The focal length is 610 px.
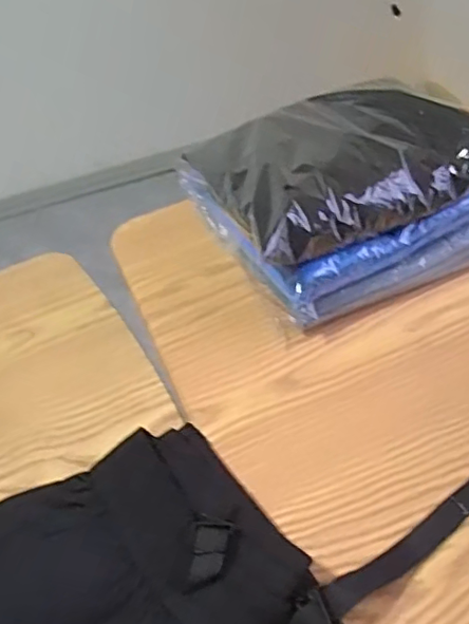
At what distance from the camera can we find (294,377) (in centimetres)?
54.5

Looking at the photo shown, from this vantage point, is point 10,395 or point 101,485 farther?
point 10,395

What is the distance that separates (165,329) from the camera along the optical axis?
0.618 meters

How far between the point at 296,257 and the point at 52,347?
0.277 metres

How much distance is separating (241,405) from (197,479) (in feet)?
0.332

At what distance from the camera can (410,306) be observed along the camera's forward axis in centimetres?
57.7

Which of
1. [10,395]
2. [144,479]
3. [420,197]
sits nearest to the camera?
[144,479]

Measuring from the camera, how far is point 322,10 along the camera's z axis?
6.999ft

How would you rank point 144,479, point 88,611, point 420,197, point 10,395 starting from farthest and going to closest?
point 10,395 → point 420,197 → point 144,479 → point 88,611

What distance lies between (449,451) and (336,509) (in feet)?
0.336

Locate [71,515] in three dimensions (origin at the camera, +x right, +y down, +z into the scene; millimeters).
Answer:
(-113, 144, 440)

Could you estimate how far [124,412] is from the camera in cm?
56.1

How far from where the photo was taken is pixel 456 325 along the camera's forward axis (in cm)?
55.1

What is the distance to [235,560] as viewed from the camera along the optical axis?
1.296 ft

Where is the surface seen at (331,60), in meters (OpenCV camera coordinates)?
(0.360, -0.919, 2.250)

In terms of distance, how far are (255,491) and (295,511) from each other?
3.6 centimetres

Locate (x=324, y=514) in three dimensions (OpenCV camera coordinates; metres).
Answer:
(0.068, 0.152, 0.446)

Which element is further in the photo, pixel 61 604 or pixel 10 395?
pixel 10 395

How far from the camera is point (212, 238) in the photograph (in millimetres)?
682

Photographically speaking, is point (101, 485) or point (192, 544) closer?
point (192, 544)

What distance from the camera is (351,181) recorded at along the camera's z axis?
1.788 feet

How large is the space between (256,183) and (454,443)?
11.08 inches

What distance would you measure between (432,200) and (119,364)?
13.02 inches
